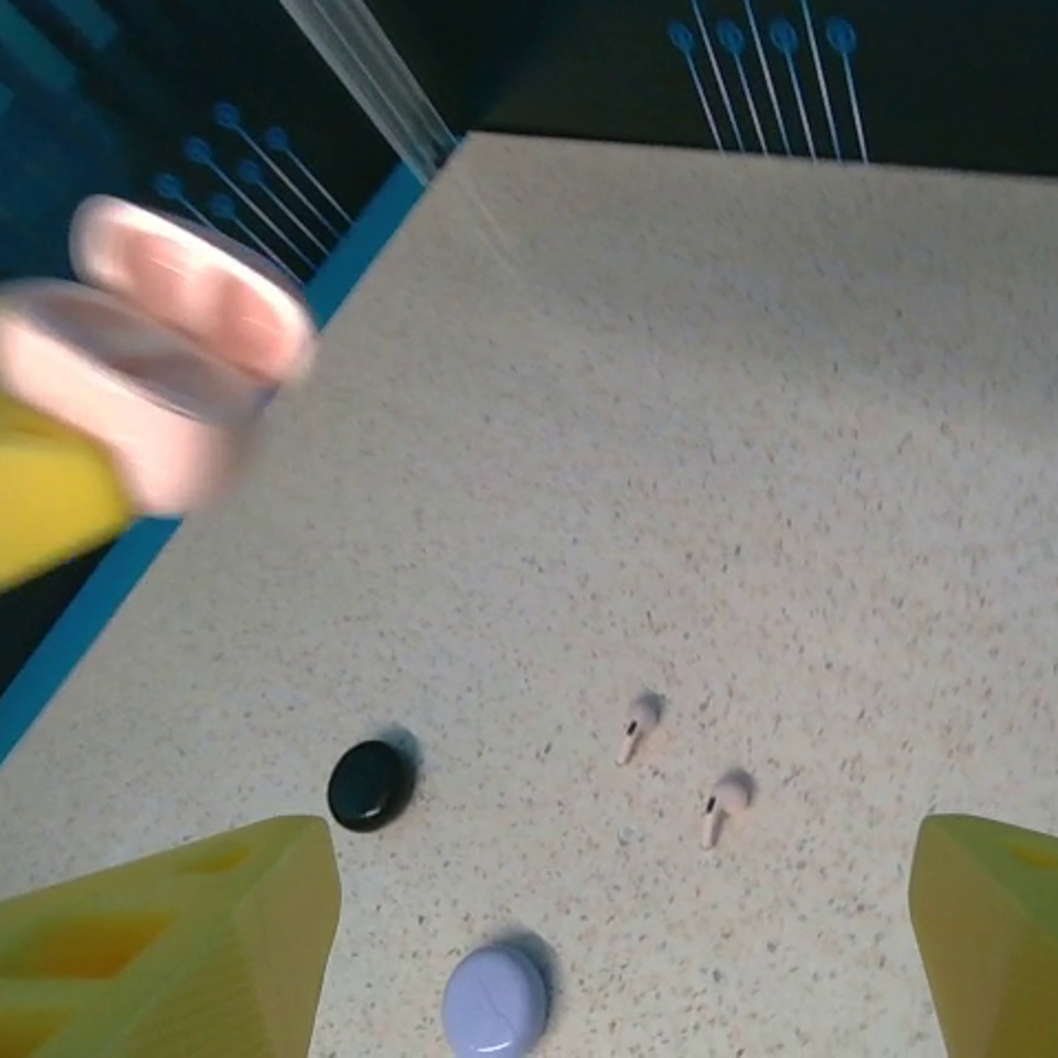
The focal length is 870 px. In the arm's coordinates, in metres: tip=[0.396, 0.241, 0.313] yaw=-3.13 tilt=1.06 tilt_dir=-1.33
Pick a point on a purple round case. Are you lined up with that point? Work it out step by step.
Purple round case: at (494, 999)
Spot straight below the gripper: (929, 1005)
Error right in the image ≈ -0.181 m
Error up in the image ≈ 0.008 m
Image right, in the arm's axes = (cos(yaw), sin(yaw)) = (cos(-3.13), sin(-3.13)) = (-1.000, -0.012)
Image up, in the arm's axes = (-sin(yaw), cos(yaw)) = (0.012, -1.000)
Move = error right × image right + error up × image up = -0.181 × (-1.000, -0.012) + 0.008 × (0.012, -1.000) = (0.181, -0.006) m
Goal = tip + move = (0.396, 0.241) + (0.181, -0.006) = (0.577, 0.235) m
Distance to move = √(0.181² + (-0.006)²) = 0.181 m
Lined up (within 0.02 m)? 0.181 ≥ 0.02, so no
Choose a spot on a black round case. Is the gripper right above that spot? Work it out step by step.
Black round case: at (371, 781)
Spot straight below the gripper: (929, 1005)
Error right in the image ≈ -0.262 m
Error up in the image ≈ 0.114 m
Image right, in the arm's axes = (cos(yaw), sin(yaw)) = (cos(-3.13), sin(-3.13)) = (-1.000, -0.012)
Image up, in the arm's axes = (-sin(yaw), cos(yaw)) = (0.012, -1.000)
Move = error right × image right + error up × image up = -0.262 × (-1.000, -0.012) + 0.114 × (0.012, -1.000) = (0.263, -0.111) m
Goal = tip + move = (0.396, 0.241) + (0.263, -0.111) = (0.659, 0.130) m
Distance to move = √(0.263² + (-0.111)²) = 0.285 m
Lined up (within 0.02 m)? 0.285 ≥ 0.02, so no
